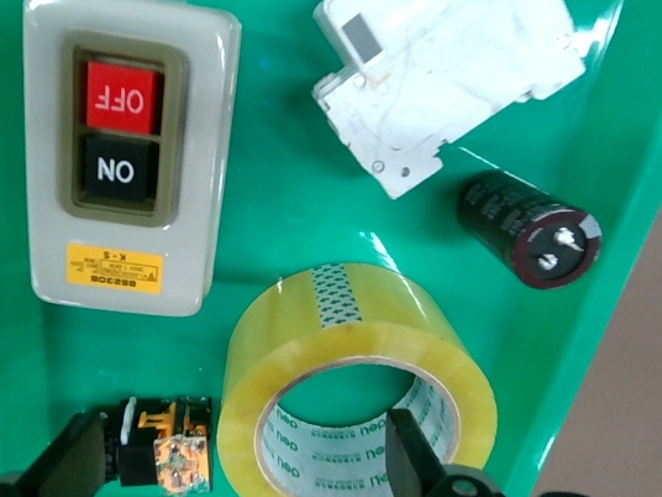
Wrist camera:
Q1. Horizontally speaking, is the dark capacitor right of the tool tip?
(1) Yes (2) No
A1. (1) Yes

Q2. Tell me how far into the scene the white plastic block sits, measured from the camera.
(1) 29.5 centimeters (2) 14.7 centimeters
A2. (2) 14.7 centimeters

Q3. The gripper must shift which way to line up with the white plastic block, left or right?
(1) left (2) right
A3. (2) right

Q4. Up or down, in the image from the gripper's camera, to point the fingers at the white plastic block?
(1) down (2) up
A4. (2) up

